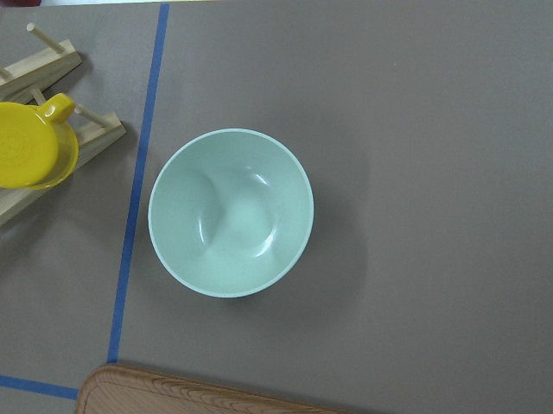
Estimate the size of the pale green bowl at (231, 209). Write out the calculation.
Real size ≈ 13.4 cm
Edge pixels: (231, 129), (231, 297)
Apparent size = 297 - 129 = 168 px
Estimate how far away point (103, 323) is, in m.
0.379
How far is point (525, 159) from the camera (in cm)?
33.9
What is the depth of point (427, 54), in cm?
36.8
